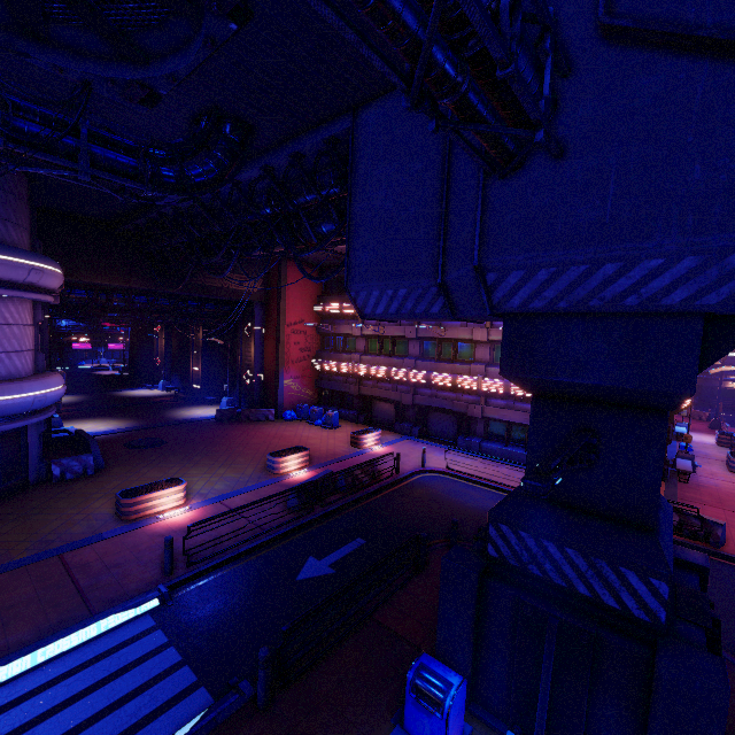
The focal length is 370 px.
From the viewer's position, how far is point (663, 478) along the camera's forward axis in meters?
19.3

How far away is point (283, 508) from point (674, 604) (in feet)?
39.1

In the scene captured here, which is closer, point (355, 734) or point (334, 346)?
point (355, 734)

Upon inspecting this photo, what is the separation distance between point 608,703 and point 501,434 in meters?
17.6

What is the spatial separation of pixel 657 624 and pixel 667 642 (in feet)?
0.72

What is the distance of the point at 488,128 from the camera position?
14.6 feet

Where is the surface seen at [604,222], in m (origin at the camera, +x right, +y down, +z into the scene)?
(3.17, -1.94, 4.91)

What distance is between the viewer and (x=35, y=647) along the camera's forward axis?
7773mm

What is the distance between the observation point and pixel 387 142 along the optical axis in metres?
8.85

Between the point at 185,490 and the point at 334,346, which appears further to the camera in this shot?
the point at 334,346

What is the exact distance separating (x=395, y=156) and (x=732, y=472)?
86.9 feet

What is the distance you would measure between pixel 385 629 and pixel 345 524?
17.4ft

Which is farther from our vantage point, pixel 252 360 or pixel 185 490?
pixel 252 360

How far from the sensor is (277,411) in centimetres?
2906

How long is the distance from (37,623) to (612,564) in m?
12.0

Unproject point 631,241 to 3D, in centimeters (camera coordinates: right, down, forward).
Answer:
(340, -162, 474)

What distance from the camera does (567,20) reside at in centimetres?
511

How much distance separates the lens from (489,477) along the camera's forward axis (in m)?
18.8

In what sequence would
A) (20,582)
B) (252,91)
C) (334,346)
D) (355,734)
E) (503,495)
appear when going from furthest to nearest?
(334,346)
(503,495)
(20,582)
(252,91)
(355,734)

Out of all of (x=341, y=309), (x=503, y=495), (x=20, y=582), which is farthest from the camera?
(x=341, y=309)

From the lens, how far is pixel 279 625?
8.91 meters

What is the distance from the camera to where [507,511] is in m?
6.86

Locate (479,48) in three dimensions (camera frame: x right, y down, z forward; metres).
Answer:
(1.15, -3.28, 3.78)
